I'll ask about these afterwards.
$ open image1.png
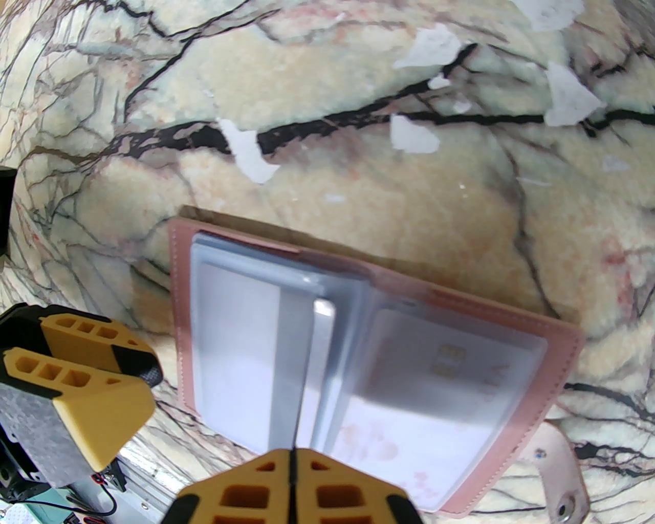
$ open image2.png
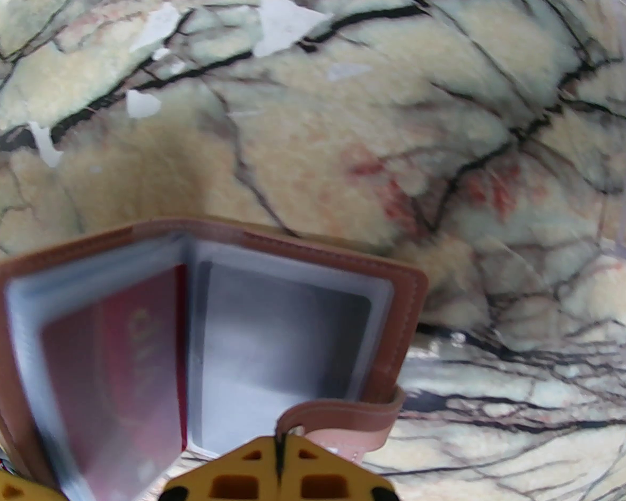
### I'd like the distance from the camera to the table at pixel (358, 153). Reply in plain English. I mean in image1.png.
Roughly 10.1cm from the viewpoint.

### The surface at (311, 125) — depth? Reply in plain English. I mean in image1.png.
Approximately 10.5cm.

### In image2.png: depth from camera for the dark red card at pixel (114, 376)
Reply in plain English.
8.1cm.

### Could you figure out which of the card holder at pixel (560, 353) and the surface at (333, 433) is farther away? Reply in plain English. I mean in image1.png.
Probably the surface at (333, 433).

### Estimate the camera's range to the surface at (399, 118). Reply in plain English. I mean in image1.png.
Roughly 9.2cm.

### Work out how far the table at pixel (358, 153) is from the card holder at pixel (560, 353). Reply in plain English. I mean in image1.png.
roughly 9.1cm

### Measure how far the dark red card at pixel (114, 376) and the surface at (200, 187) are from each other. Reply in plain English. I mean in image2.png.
Roughly 6.5cm in a straight line.

